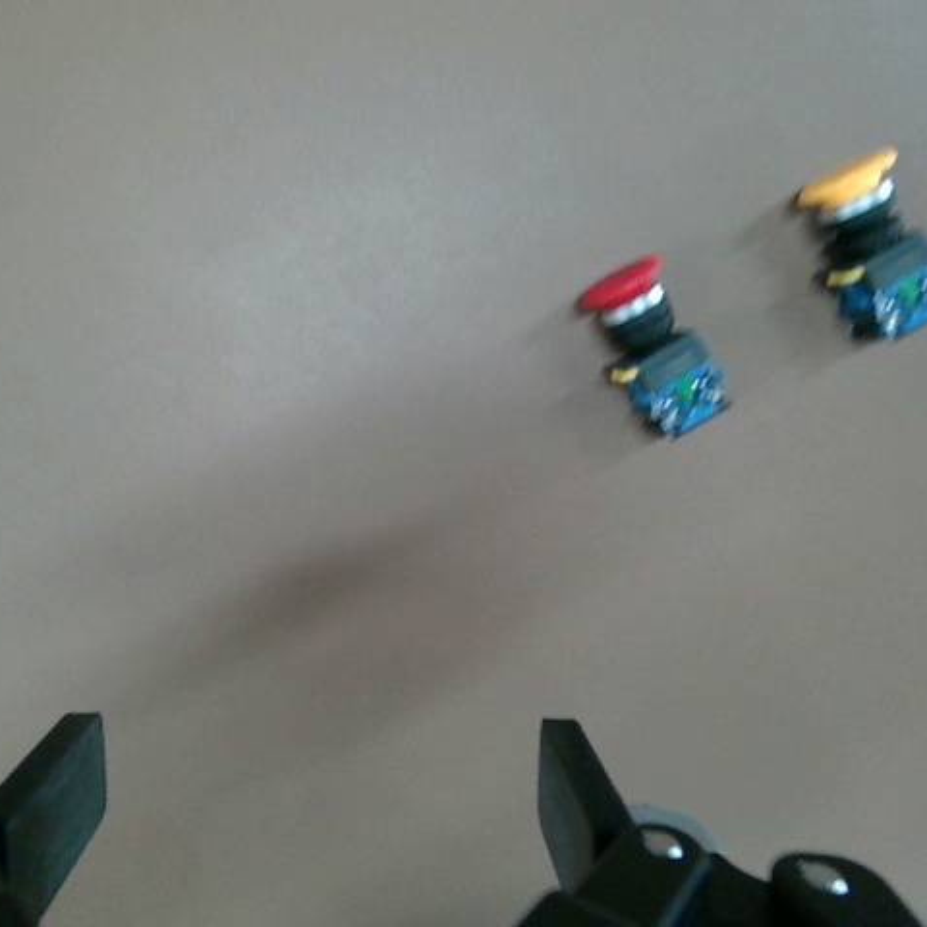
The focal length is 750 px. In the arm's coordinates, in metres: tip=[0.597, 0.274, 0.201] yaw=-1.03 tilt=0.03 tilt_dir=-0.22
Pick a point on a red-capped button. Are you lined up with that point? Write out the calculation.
Red-capped button: pixel (628, 280)
Going straight down, the gripper lands at: (343, 547)
Offset right in the picture: about 0.128 m
Offset up in the picture: about 0.124 m
Picture right, in the arm's axes = (cos(yaw), sin(yaw)) = (cos(-1.03), sin(-1.03)) = (0.515, -0.857)
Picture up, in the arm's axes = (-sin(yaw), cos(yaw)) = (0.857, 0.515)
Move = offset right * picture right + offset up * picture up = 0.128 * (0.515, -0.857) + 0.124 * (0.857, 0.515) = (0.172, -0.046) m
Goal = tip + move = (0.597, 0.274) + (0.172, -0.046) = (0.769, 0.228) m
Length of the move = sqrt(0.172^2 + (-0.046)^2) = 0.178 m
Lined up (within 0.02 m)? 0.178 >= 0.02, so no
